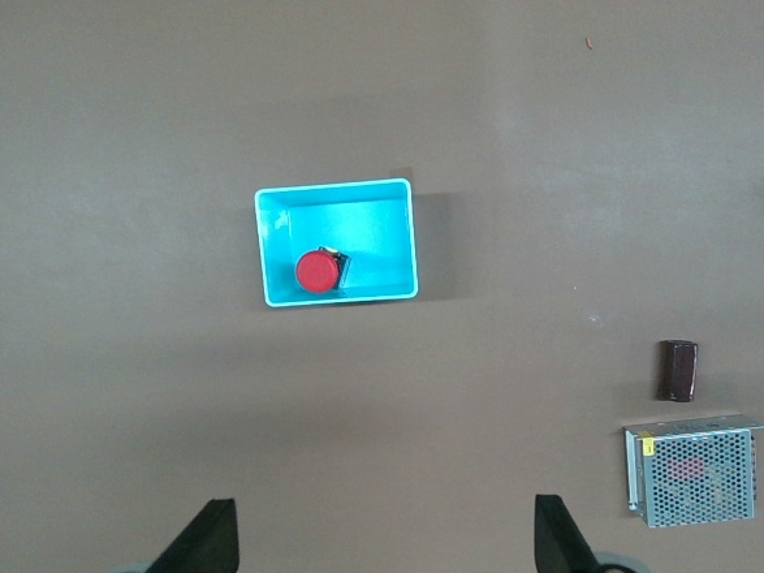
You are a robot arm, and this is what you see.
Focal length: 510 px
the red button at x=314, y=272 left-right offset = left by 87 millimeters
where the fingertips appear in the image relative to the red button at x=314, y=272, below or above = below
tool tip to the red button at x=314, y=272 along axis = 302 millimeters
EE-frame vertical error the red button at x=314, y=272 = up by 77 millimeters
